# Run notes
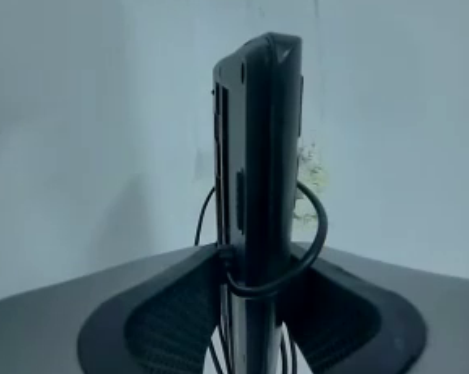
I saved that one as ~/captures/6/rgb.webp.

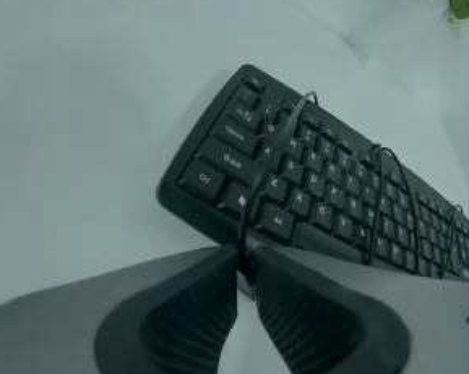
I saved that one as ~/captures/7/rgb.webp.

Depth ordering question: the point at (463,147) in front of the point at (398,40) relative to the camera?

Nope

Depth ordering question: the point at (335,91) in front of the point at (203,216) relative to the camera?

Nope

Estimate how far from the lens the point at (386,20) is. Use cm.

35.9

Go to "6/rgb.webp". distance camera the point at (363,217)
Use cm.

68.5

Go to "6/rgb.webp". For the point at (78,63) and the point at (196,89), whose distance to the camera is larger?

point at (196,89)

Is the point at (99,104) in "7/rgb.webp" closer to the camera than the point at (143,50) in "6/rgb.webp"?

Yep

